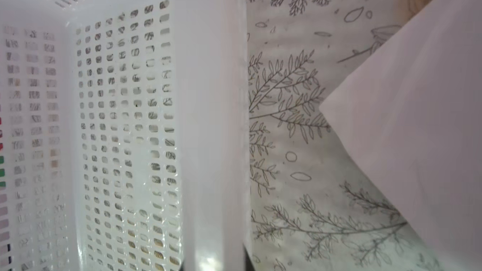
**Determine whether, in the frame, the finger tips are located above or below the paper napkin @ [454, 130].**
Below.

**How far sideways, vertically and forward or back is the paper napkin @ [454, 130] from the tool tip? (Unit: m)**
Right by 0.096 metres, then up by 0.040 metres, then forward by 0.021 metres.

